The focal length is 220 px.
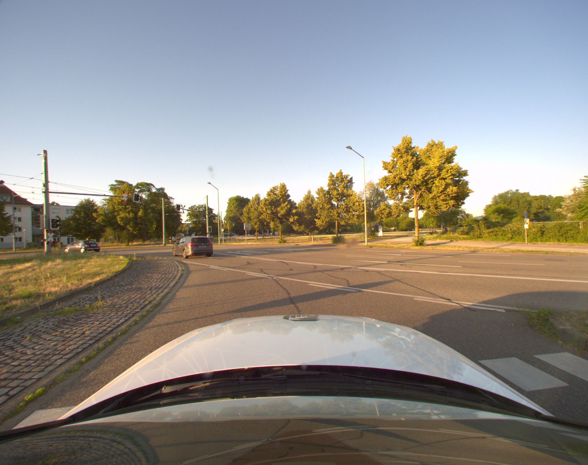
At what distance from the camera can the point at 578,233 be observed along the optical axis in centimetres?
1933

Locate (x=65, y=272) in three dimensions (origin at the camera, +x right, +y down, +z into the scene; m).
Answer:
(-9.08, 1.57, 8.58)

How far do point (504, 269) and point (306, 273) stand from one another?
25.0 ft

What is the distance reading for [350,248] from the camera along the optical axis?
20.4 m

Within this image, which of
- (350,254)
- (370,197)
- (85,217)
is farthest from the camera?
(85,217)

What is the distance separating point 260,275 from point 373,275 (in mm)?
3937

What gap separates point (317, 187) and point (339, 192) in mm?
2808

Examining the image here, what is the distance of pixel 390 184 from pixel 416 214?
3930 mm

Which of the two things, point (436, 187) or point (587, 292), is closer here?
point (587, 292)

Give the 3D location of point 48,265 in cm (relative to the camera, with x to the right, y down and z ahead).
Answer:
(-1193, 164, 1053)

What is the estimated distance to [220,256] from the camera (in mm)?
15367

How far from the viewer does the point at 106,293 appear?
5557mm

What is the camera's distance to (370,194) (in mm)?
32917

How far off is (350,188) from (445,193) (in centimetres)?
1165

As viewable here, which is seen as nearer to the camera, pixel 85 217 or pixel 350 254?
pixel 350 254

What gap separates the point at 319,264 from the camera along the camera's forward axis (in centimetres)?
1065

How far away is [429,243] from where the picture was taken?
22320 millimetres

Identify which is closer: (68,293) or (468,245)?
(68,293)

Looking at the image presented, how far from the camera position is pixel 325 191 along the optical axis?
28.7m

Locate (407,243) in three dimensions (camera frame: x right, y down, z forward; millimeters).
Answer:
(11956, 1279, 24060)

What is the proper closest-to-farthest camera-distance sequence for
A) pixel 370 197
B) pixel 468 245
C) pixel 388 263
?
pixel 388 263 → pixel 468 245 → pixel 370 197

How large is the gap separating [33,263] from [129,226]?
31825 millimetres

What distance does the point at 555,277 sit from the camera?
6790mm
